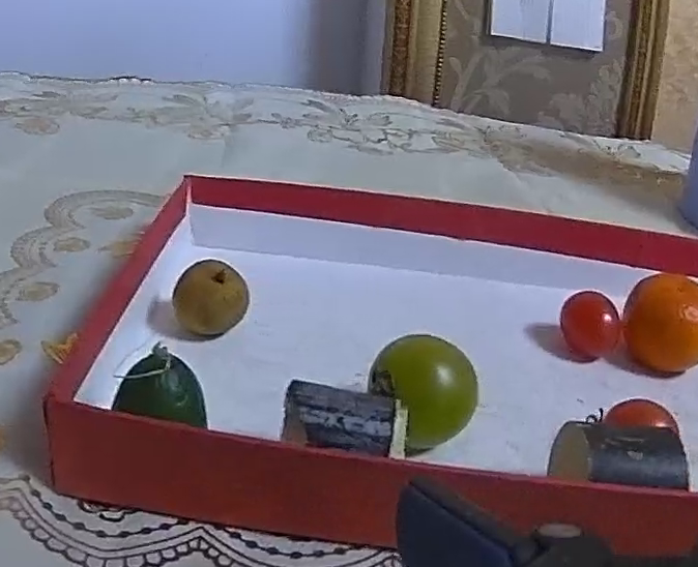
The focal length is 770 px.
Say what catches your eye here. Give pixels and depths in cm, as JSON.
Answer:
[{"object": "red tray", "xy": [125, 471], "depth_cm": 19.2}, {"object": "brown pear", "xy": [210, 297], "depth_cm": 27.6}, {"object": "dark green fruit", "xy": [162, 390], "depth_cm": 19.9}]

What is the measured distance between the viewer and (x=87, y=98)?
616mm

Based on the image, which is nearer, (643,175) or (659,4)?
(643,175)

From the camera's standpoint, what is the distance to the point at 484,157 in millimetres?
563

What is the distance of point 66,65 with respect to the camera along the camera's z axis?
921 mm

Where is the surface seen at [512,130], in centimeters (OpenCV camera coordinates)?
(15.0, -13.3, 67.2)

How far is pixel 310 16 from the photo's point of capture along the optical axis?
3.202 ft

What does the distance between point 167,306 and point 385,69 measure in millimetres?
699

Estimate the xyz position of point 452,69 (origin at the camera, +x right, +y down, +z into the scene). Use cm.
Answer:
(13.9, -26.7, 95.3)

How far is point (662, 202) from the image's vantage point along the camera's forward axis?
1.811 ft

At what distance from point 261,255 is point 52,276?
97 millimetres

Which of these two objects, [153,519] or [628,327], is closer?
[153,519]

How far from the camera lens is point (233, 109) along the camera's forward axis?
62.4 cm

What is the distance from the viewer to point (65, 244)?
0.348 meters

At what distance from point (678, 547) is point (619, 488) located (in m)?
0.033

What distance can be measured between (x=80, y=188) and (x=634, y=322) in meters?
0.302

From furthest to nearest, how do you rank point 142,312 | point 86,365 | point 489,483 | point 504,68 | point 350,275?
1. point 504,68
2. point 350,275
3. point 142,312
4. point 86,365
5. point 489,483

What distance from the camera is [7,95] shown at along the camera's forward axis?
611 millimetres
